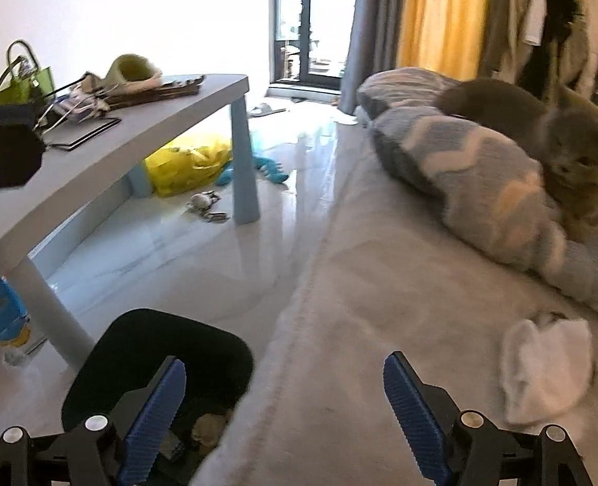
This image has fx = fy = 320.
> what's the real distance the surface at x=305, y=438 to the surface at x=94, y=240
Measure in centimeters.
104.5 centimeters
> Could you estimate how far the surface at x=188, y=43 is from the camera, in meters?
1.215 meters
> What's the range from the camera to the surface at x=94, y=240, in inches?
36.1 inches
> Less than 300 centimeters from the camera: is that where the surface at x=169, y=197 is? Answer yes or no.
yes
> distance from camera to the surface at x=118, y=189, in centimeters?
103.6 centimeters
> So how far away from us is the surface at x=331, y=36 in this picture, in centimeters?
189.6 centimeters
